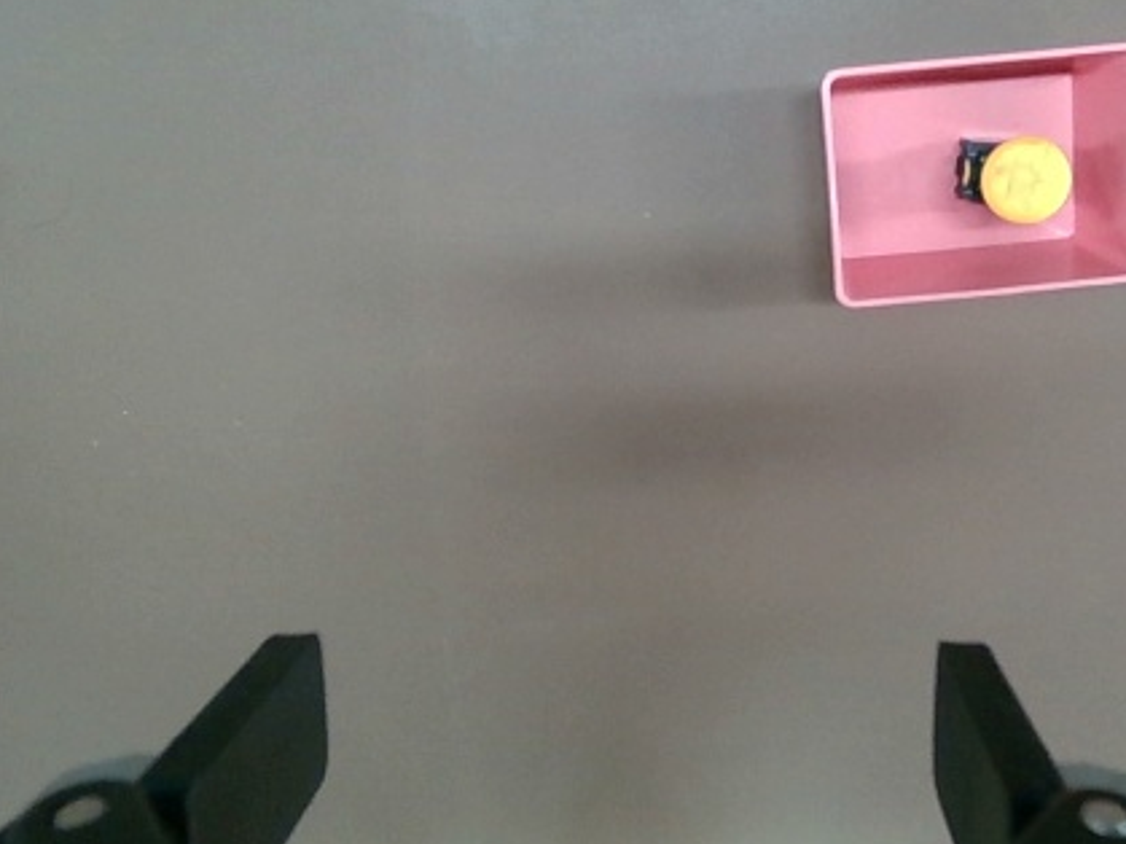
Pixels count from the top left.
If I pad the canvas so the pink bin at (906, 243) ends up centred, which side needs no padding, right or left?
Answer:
Left.
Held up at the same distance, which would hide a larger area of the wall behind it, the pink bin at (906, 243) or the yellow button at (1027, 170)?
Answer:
The pink bin.
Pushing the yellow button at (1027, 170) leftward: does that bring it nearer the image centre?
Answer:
Yes.
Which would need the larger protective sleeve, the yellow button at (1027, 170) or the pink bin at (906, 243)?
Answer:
The pink bin.
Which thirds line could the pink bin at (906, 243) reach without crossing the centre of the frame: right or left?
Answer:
Right.
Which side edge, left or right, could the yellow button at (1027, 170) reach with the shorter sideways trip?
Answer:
Right.
